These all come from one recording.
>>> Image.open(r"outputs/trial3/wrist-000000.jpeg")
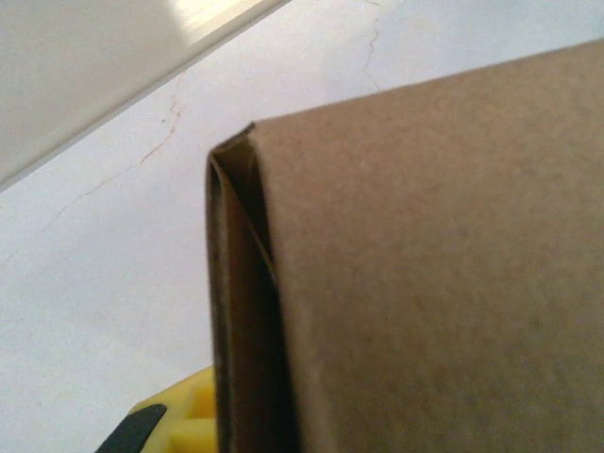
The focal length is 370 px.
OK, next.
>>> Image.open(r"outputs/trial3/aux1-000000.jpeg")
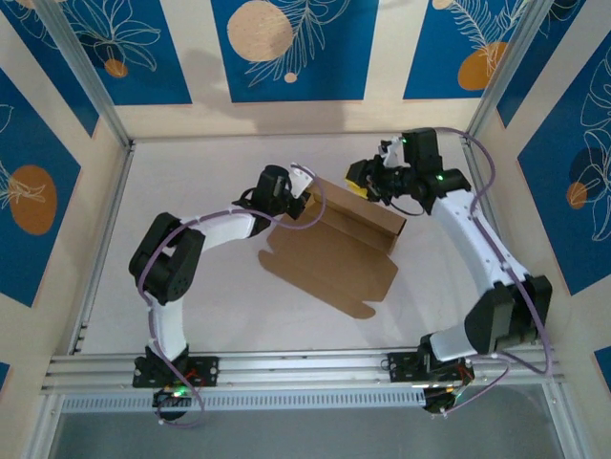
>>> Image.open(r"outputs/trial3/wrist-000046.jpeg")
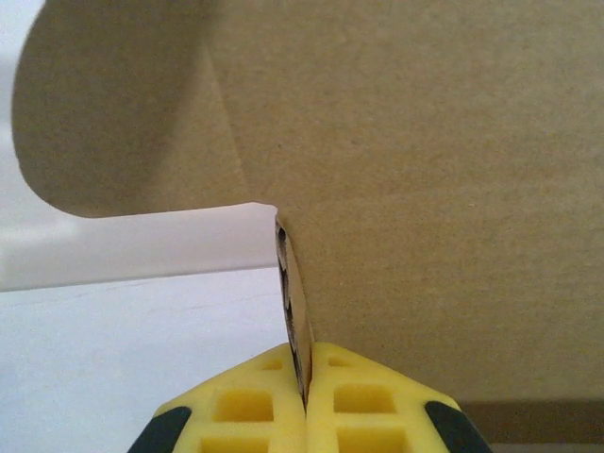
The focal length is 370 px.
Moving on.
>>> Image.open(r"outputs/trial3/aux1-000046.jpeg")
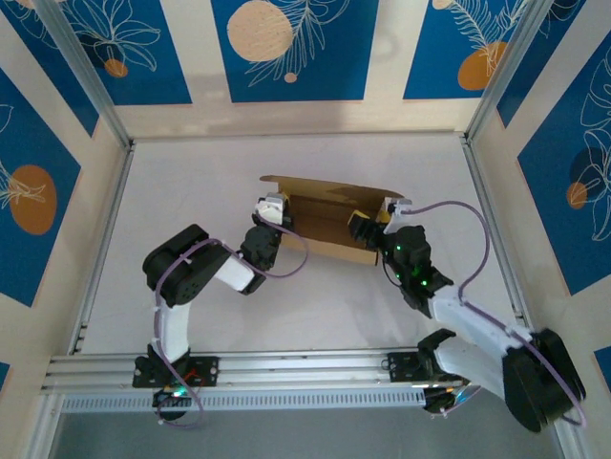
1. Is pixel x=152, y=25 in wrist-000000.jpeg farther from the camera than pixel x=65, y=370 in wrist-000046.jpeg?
Yes
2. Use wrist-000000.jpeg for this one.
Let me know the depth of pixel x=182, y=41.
36.6 cm
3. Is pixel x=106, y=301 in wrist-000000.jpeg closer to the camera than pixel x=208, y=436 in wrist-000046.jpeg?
No
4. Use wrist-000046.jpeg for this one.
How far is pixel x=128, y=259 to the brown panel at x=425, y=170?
44.2 cm
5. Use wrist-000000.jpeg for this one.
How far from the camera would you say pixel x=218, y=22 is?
38.2 cm
